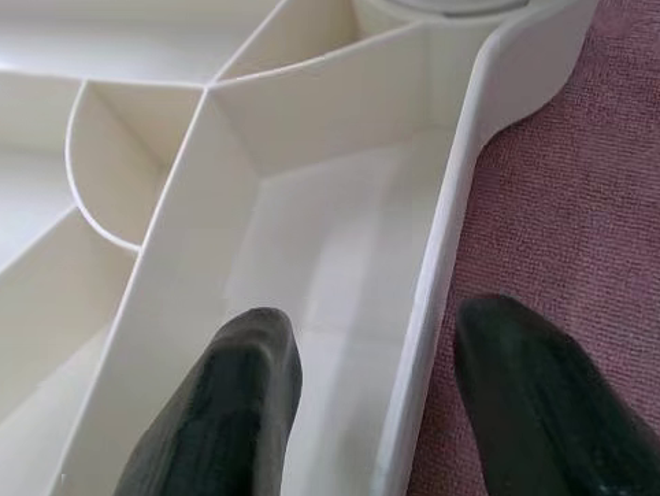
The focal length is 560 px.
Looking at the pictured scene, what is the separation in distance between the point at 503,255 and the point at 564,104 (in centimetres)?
4.8

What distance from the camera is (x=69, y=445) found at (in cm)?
10.9

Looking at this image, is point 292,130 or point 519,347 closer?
point 519,347

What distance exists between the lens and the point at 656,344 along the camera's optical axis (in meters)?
0.121

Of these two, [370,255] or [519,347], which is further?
[370,255]

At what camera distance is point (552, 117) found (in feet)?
0.504

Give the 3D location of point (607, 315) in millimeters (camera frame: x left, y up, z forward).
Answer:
(-63, -16, 126)

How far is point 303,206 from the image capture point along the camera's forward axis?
0.526ft

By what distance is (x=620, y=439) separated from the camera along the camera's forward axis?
0.196 feet

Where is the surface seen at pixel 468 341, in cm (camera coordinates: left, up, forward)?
(-2.2, -1.5, 8.6)

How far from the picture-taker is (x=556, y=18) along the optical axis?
0.119 meters

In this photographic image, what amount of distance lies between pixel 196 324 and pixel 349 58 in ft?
0.251

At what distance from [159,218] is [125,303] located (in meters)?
0.022

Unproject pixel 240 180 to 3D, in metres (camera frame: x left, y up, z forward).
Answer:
(0.026, 0.019, 0.160)

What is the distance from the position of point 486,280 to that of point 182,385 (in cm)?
9.1

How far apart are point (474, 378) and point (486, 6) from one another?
79mm

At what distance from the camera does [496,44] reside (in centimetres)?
11.5

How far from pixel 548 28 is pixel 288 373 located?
0.301 ft

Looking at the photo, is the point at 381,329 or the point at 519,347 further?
the point at 381,329

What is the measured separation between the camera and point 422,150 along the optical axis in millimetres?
151

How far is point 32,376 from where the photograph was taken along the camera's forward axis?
0.156 metres
